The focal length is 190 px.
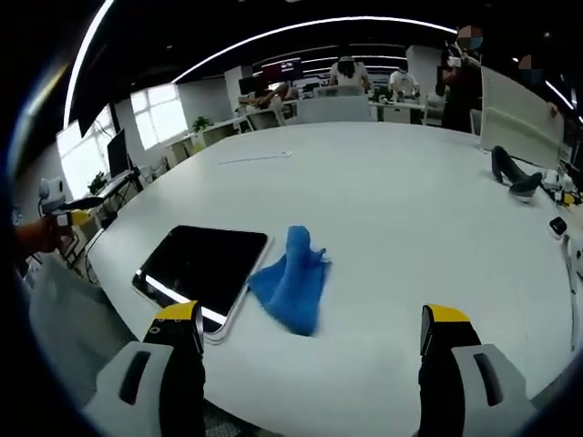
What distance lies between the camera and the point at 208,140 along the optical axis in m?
3.416

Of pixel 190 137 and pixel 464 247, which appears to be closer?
pixel 464 247

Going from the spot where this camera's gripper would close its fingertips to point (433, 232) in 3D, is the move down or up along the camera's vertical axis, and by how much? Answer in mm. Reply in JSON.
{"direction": "up", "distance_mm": 40}

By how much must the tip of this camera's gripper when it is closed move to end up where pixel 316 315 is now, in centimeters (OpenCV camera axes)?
(0.1, 2.9, 3.0)

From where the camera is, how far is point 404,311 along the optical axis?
152mm

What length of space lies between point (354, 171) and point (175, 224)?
1.366 ft

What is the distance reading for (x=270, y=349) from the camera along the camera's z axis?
14.5 centimetres

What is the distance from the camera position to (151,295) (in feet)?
0.645

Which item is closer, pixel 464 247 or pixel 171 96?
pixel 464 247

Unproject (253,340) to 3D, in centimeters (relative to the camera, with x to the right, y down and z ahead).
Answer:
(-4.7, 11.3, 15.4)

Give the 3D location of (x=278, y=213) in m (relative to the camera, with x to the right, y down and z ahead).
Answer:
(-0.041, -0.013, 0.318)

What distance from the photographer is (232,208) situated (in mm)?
358

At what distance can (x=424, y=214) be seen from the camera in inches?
10.22

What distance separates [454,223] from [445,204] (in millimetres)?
55

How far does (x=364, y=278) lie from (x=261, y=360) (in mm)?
134

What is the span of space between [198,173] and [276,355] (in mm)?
680

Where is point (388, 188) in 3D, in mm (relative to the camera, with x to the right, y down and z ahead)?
(162, -62, 334)

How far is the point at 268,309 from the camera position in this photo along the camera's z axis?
0.562 ft

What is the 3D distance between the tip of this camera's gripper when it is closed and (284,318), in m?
0.052

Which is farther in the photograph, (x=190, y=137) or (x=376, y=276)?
(x=190, y=137)

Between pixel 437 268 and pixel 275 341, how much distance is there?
19.4 cm

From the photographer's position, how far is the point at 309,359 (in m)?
0.134

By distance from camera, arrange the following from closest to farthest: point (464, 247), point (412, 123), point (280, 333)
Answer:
point (280, 333), point (464, 247), point (412, 123)

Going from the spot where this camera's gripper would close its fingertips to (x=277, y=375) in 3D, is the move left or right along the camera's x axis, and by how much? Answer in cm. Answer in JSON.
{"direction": "left", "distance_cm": 3.3}

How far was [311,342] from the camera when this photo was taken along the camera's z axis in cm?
14.7

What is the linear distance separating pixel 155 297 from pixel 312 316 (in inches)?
8.69

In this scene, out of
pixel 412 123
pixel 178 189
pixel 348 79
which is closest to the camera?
pixel 178 189
